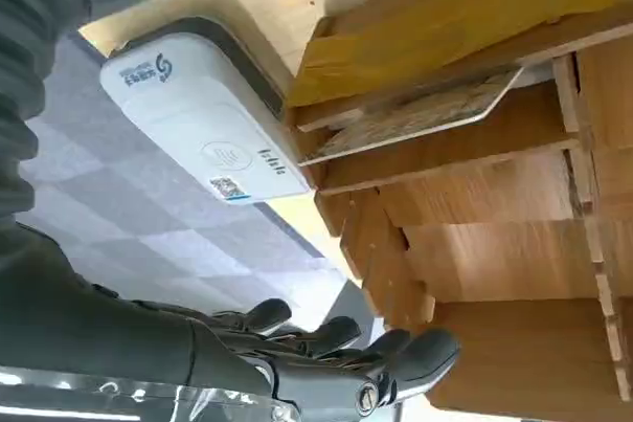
Taking its longest dimension, the white sensor near x=197, y=119 measures about 0.118 m.
The depth at the white sensor near x=197, y=119 is 0.248 m.
